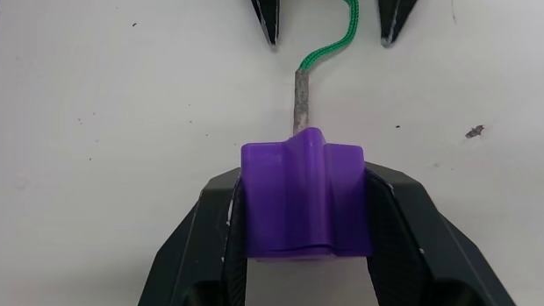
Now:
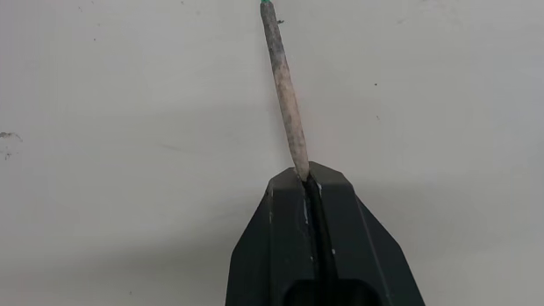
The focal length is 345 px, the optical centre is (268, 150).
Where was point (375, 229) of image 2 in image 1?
on the gripper
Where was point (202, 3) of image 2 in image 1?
[212, 124]
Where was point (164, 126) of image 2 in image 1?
hidden
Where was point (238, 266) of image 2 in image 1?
on the gripper
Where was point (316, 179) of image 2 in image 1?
on the gripper
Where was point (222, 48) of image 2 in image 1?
hidden
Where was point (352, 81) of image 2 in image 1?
hidden
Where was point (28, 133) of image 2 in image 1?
[5, 261]
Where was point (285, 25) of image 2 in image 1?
hidden
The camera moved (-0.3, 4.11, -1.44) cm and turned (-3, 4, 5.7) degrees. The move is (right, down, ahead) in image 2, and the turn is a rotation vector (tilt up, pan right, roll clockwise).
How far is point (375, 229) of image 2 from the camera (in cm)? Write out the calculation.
Same point in image 1: it moves with the camera, so can't triangulate
Depth by eye ≈ 6.9 cm
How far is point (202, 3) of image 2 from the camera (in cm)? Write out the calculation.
Same point in image 1: (212, 124)
Lens distortion: small
With the camera's turn undone = (212, 124) rotated by (3, -4, -5.7) degrees = (183, 112)
Parallax in y = 112 − 3 = 109 px
Pixels from centre = 112 − 150 = -38 px
Depth = (focal length × move down − pixels from centre × move ahead) ÷ parallax = (345 × 4.11 − (-38) × (-1.44)) ÷ 109 = (1417.95 − 54.72) ÷ 109 = 1363.23 ÷ 109 = 12.5 cm
